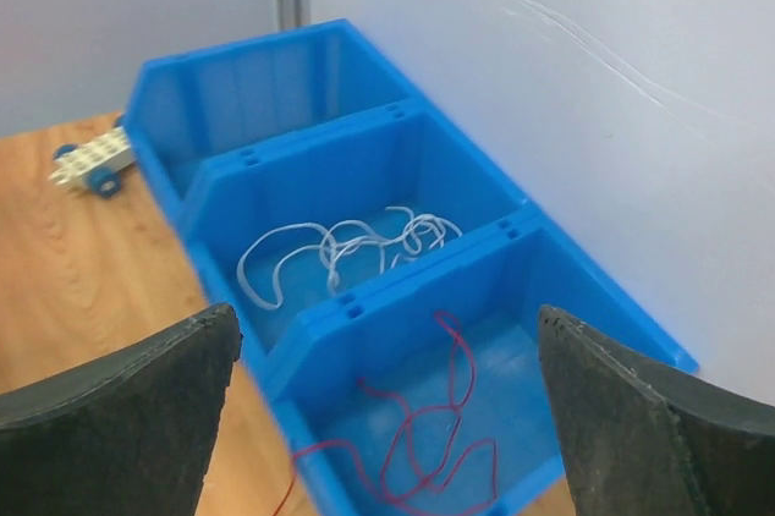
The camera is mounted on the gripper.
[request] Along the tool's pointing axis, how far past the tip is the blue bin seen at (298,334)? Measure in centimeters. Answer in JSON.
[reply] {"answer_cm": 8.8}
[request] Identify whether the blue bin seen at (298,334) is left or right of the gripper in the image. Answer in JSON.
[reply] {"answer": "left"}
